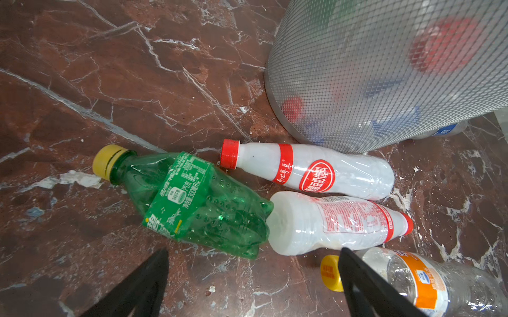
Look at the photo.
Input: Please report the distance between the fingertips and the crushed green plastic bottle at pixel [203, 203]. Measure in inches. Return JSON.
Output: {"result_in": 3.0}
